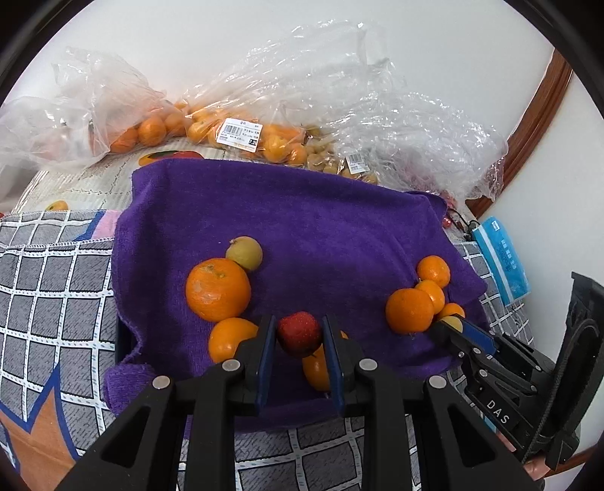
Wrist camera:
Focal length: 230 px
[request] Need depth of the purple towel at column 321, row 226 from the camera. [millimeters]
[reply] 230 mm.
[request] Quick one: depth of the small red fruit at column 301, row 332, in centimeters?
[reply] 11.0 cm.
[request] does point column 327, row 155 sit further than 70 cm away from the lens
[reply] No.
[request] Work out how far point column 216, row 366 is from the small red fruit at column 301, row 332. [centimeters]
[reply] 4.7 cm.
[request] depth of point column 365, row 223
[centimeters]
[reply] 25.6 cm.
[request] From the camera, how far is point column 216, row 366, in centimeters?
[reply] 7.4 cm.
